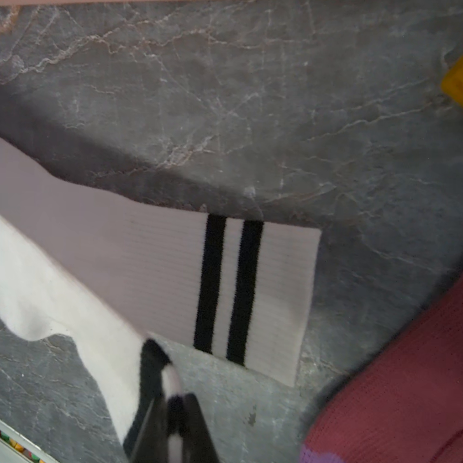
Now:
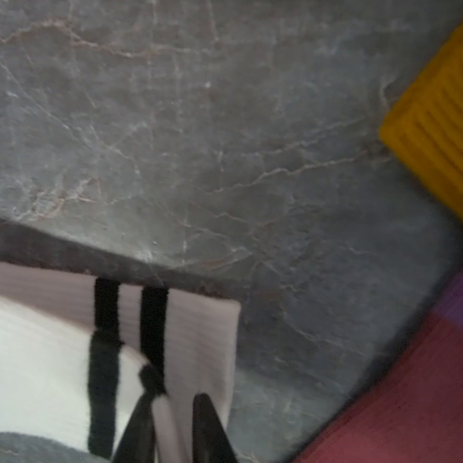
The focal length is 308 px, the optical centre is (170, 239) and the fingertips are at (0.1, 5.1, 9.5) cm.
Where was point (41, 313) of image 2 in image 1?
[165, 242]
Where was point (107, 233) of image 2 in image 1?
[222, 175]
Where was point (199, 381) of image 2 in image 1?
[282, 297]
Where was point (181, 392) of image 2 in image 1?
[266, 307]
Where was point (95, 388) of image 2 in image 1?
[202, 298]
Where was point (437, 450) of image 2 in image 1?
out of view
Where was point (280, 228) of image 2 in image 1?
[359, 165]
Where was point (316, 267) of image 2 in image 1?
[389, 196]
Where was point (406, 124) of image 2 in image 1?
[461, 75]
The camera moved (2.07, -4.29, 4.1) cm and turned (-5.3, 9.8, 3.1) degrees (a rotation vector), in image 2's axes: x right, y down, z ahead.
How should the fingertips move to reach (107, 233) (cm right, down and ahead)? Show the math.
In image 1: (222, 175)
Lens distortion: small
With the camera's turn undone = (222, 175) rotated by (5.3, -9.8, -3.1) degrees = (165, 144)
Parallax in y = 144 − 233 = -89 px
Pixels from centre = 144 − 239 = -95 px
Depth = (focal length × move down − pixels from centre × move ahead) / parallax = (308 × (-4.29) − (-95) × 4.1) / (-89) = (-1321.32 − (-389.5)) / (-89) = -931.82 / (-89) = 10.5 cm
Right of the camera = (x − centre x) × depth / focal length = (107 − 170) × 10.5 / 308 = -2.1 cm
Down from the camera = (y − centre y) × depth / focal length = (233 − 239) × 10.5 / 308 = -0.2 cm
Offset = (right, down, depth) − fingertips = (-2.1, -0.2, 10.5) − (0.1, 5.1, 9.5) = (-2.2, -5.3, 1.0) cm
Between the fingers? no
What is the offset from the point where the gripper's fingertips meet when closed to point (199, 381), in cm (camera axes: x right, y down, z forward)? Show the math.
In image 1: (282, 297)
Lens distortion: small
With the camera's turn undone = (282, 297) rotated by (5.3, -9.8, -3.1) degrees = (226, 262)
Parallax in y = 262 − 381 = -119 px
Pixels from centre = 262 − 239 = 23 px
Depth = (focal length × move down − pixels from centre × move ahead) / parallax = (308 × (-4.29) − 23 × 4.1) / (-119) = (-1321.32 − 94.3) / (-119) = -1415.62 / (-119) = 11.9 cm
Right of the camera ≈ 1.1 cm
Down from the camera ≈ 5.1 cm
Offset = (right, down, depth) − fingertips = (1.1, 5.1, 11.9) − (0.1, 5.1, 9.5) = (1.0, 0.0, 2.4) cm
Between the fingers? no
